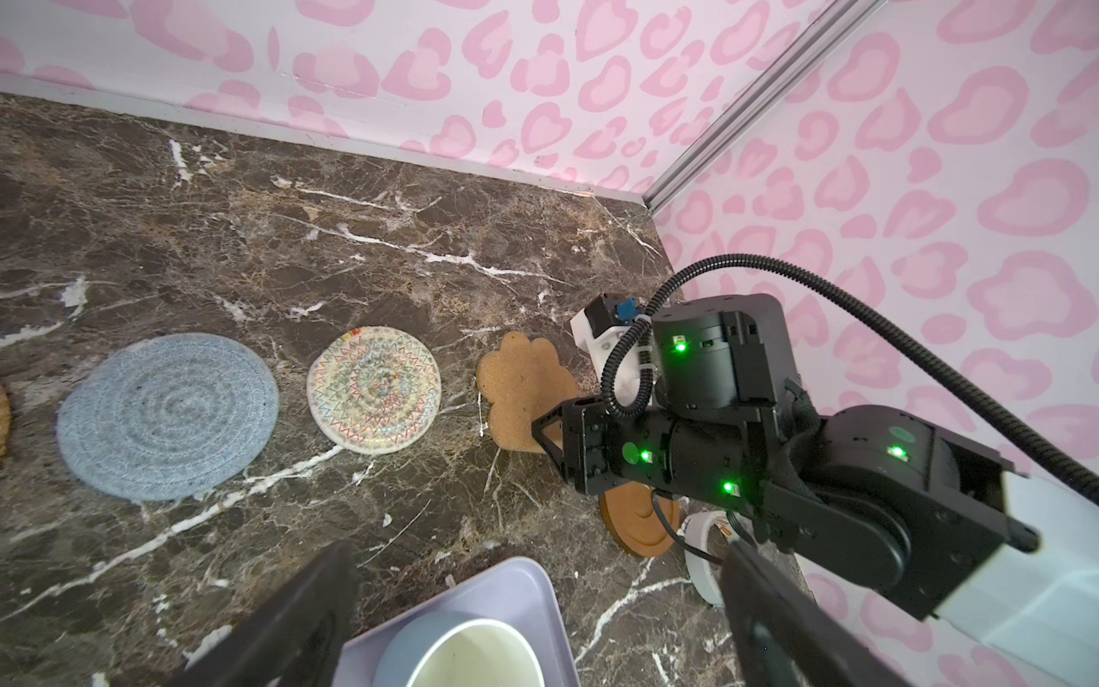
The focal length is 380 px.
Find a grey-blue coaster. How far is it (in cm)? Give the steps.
Position in the image: (166, 421)
Edge pixels: (151, 339), (185, 496)
Apparent size = √((185 - 151)² + (496 - 339)²) = 161 px
Real size ≈ 10.3 cm
Distance = focal length × real size / apparent size = 380 × 10.3 / 161 = 24.3 cm
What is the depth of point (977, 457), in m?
0.179
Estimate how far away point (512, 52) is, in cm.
41.5
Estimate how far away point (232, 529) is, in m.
0.252
